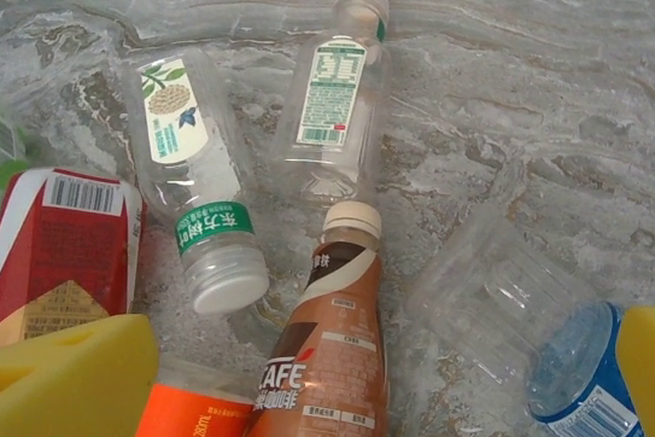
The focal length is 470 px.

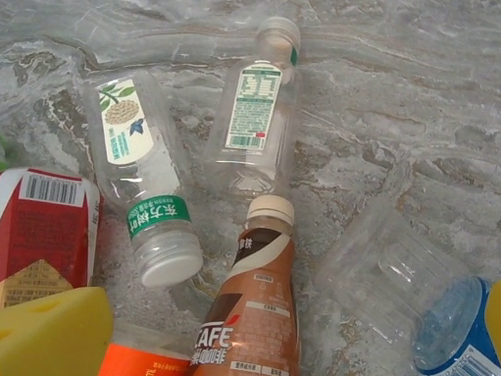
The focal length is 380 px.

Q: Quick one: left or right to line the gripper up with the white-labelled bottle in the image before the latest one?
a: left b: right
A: a
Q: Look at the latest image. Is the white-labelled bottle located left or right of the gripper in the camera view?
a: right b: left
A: b
